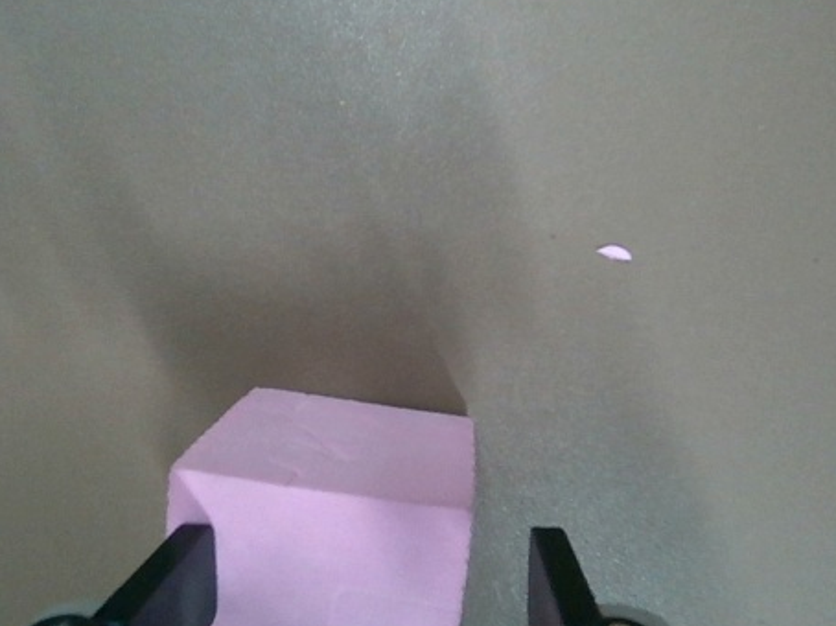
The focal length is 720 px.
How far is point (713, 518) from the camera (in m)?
0.212
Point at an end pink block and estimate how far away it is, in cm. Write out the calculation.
Pixel: (334, 501)
Endpoints: (219, 556), (463, 588)
Size in pixels = √((463 − 219)² + (588 − 556)²) = 246 px
Actual size ≈ 5.1 cm
Depth = focal length × actual size / size in pixels = 720 × 5.1 / 246 = 14.9 cm
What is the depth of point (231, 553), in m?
0.148
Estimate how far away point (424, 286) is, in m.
0.199
